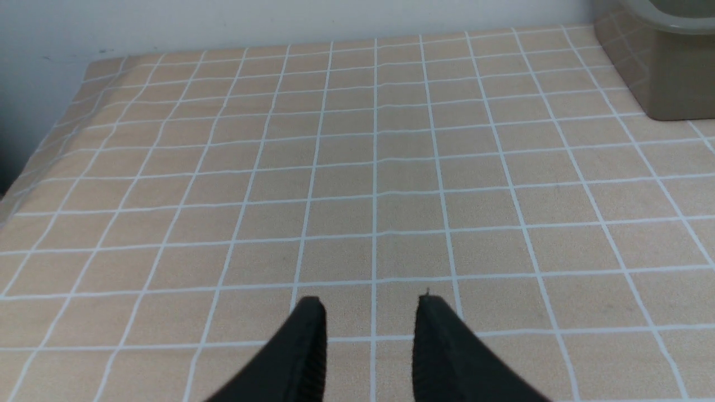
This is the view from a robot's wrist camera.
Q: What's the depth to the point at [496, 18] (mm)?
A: It's 545 millimetres away.
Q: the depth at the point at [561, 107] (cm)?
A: 41.7 centimetres or so.
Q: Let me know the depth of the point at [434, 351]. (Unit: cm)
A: Roughly 9.6 centimetres.
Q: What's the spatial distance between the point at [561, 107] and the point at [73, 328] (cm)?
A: My estimate is 38.7 centimetres.
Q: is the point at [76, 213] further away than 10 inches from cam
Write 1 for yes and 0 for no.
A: 1
